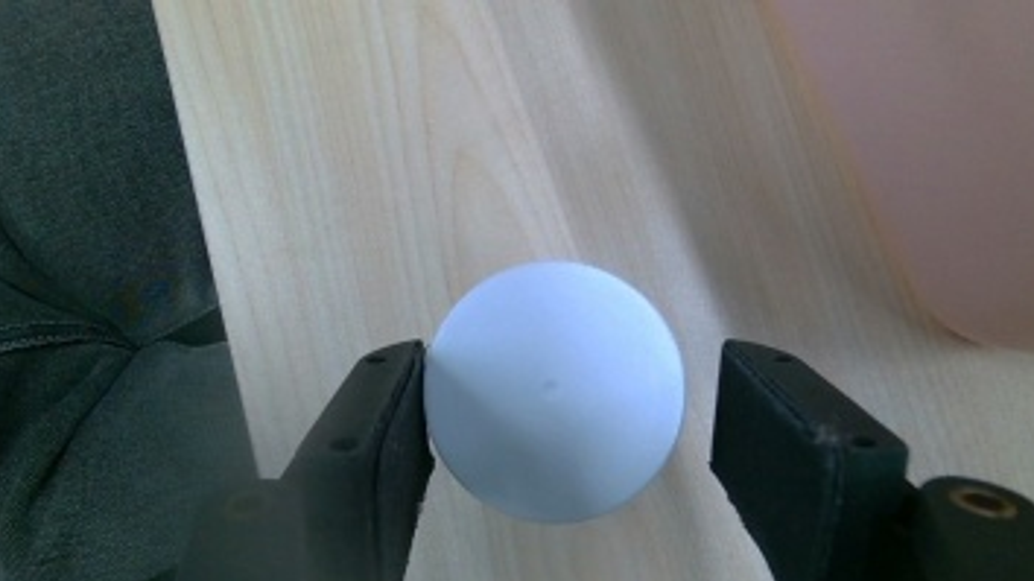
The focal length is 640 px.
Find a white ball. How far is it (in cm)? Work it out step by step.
Pixel: (553, 357)
Edges: (424, 392), (682, 392)
Size in the image = 682 - 424 = 258 px
True size ~ 3.6 cm
Depth = focal length * true size / size in the image = 640 * 3.6 / 258 = 8.9 cm
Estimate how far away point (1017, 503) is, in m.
0.066
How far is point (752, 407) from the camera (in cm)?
8.8
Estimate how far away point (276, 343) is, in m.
0.161
